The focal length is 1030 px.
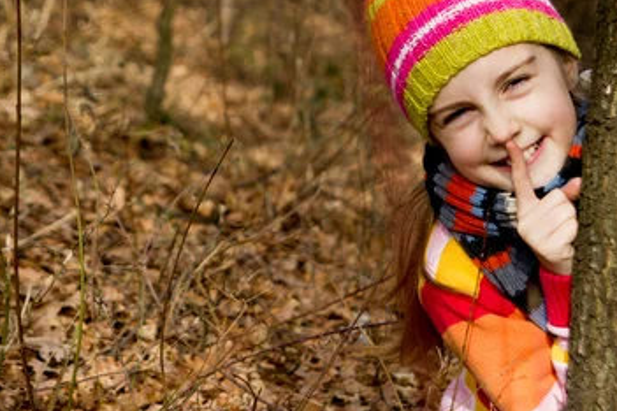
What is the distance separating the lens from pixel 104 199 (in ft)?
15.9

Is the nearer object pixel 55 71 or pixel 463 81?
pixel 463 81

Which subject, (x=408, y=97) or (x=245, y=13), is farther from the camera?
(x=245, y=13)

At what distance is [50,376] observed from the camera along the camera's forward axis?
331cm

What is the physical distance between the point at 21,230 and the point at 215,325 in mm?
1703

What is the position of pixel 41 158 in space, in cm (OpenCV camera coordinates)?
(-136, -24, 533)

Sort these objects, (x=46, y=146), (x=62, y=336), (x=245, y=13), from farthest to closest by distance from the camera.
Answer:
(x=245, y=13) → (x=46, y=146) → (x=62, y=336)

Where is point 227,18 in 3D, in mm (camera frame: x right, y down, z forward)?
(-668, -1545, 8484)

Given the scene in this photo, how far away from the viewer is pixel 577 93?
2.33m

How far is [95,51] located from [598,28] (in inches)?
248

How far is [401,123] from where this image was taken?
554 cm

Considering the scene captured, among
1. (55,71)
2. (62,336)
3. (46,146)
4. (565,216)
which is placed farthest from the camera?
(55,71)

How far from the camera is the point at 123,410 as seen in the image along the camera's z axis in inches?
128

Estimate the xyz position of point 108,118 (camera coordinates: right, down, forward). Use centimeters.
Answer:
(-117, -51, 608)

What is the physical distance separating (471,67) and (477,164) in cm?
21

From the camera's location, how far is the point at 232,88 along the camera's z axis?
8.04 m

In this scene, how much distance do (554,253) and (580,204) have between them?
16cm

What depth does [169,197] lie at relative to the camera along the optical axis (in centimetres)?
523

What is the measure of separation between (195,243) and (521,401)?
101 inches

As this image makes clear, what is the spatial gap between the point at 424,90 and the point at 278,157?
3735 mm

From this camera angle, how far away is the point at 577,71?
2.35m

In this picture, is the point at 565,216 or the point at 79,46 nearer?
the point at 565,216

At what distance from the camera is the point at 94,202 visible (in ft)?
15.2
